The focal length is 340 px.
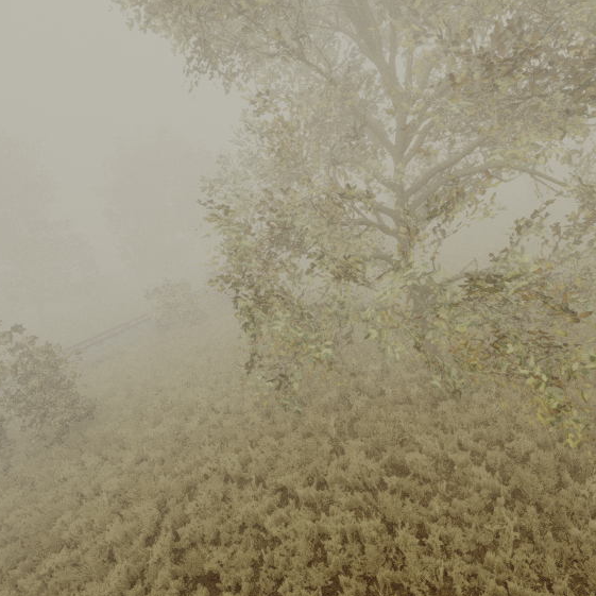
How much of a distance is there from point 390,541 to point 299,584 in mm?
1822

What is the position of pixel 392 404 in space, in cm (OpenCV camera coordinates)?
(250, 280, 882)

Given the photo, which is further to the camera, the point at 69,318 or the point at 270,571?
the point at 69,318

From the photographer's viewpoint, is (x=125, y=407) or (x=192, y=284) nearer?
(x=125, y=407)

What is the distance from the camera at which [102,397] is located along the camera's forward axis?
46.9ft

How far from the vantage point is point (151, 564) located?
22.4 ft

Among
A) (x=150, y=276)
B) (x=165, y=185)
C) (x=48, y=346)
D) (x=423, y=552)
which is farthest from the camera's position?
(x=150, y=276)

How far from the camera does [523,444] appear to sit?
6.89 metres

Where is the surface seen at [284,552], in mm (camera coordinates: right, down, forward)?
(-252, 4810, 6346)

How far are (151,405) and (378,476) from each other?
31.3 ft

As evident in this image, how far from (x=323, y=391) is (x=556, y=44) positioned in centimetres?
940

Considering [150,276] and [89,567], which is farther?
[150,276]

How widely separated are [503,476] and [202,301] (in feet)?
70.1

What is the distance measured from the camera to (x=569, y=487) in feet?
19.5

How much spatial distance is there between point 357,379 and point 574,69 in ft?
28.4

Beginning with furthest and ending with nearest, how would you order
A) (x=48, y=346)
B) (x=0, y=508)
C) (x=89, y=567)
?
(x=48, y=346)
(x=0, y=508)
(x=89, y=567)

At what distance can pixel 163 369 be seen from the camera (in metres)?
15.9

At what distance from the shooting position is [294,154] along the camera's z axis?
265 inches

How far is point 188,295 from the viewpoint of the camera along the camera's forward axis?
20.4 metres

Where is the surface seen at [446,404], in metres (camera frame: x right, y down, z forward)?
(3.76, 2.68, 8.41)

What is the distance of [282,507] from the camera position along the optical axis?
765 centimetres

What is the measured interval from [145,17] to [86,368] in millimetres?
16311

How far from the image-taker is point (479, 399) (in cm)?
856
